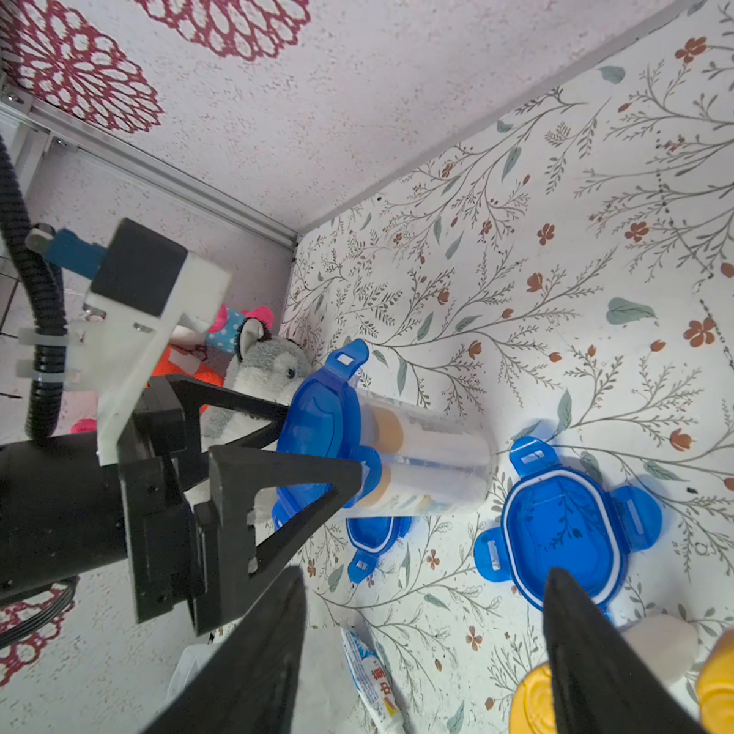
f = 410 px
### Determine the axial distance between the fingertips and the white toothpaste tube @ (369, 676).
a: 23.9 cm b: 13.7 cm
b

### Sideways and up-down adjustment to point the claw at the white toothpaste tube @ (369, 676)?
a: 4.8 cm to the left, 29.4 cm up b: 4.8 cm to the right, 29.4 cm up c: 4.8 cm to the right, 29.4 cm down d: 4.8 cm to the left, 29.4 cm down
d

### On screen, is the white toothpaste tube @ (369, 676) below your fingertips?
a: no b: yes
b

